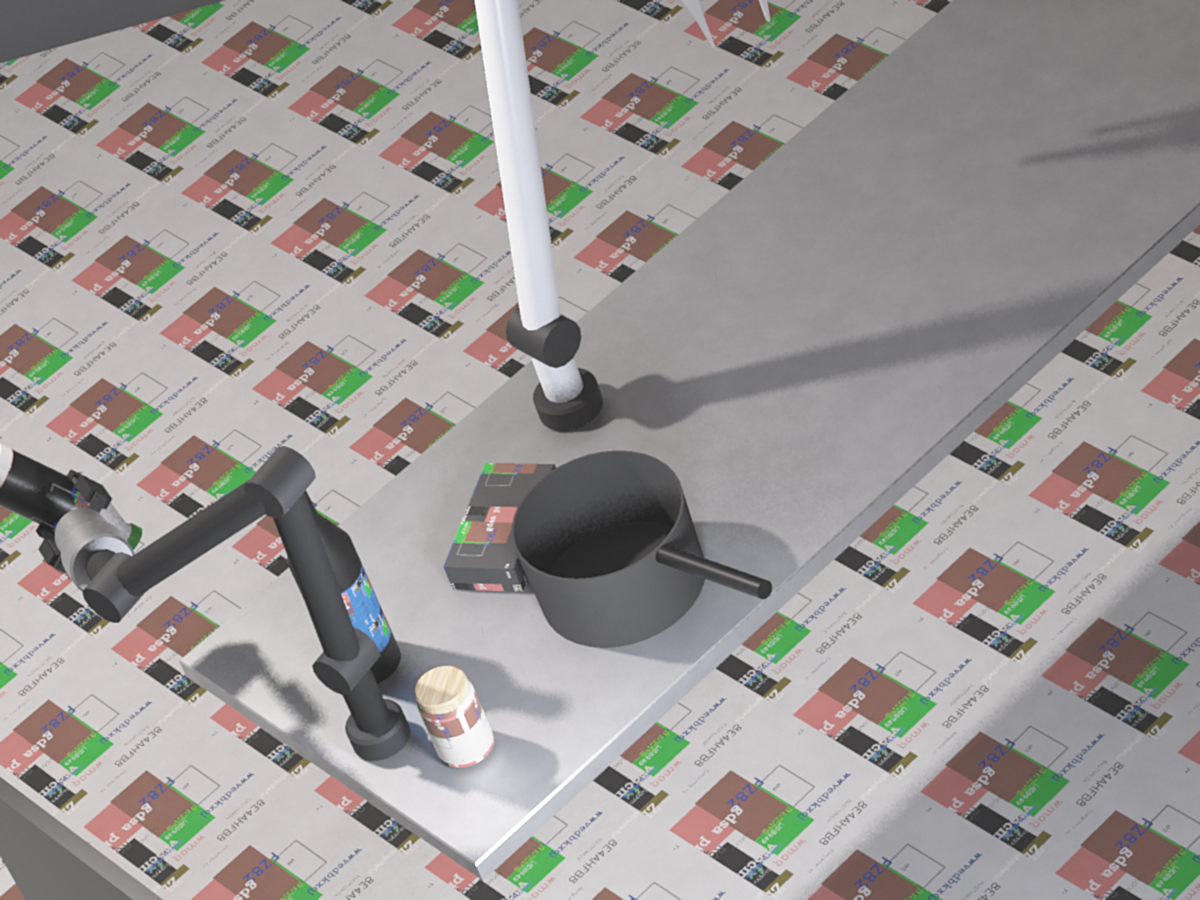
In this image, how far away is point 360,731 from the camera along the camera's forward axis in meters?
4.454

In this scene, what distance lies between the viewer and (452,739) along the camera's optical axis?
4.383 m

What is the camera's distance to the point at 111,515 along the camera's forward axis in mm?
4543

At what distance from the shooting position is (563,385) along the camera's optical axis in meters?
4.733

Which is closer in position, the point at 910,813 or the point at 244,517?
the point at 244,517

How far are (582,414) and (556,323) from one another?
0.136m

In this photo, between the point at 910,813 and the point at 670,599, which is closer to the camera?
the point at 670,599

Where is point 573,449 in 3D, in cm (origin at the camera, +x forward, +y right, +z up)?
(474.0, -3.1, 0.1)

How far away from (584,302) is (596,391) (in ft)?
4.166

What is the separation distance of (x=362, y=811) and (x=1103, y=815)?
1013mm

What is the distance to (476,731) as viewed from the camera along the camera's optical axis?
172.85 inches

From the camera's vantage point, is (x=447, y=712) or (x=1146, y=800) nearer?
(x=447, y=712)

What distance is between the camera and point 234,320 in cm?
620.3

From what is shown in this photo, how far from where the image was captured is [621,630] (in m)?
4.471

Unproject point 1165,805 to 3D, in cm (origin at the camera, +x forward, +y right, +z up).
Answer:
(504.2, 71.1, -44.7)

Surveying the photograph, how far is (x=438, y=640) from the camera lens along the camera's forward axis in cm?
457.3

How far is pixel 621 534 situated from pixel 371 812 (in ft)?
3.064
